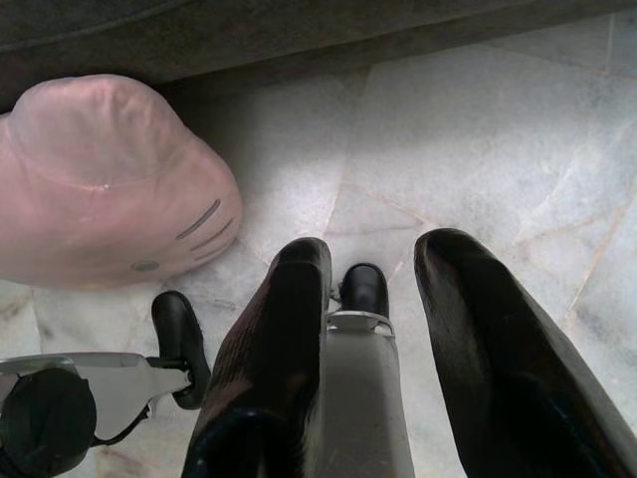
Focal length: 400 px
The point at [391, 273] is at a depth of 0.630 metres.
The point at [45, 53] appears at a camera distance of 0.304 metres.
Looking through the camera, the point at [422, 125] is about 0.611 metres away.
Comparing the point at [67, 269] with the point at [390, 300], the object at greater depth is the point at [390, 300].
Judging by eye, the point at [398, 236] is 0.626 metres from the camera.
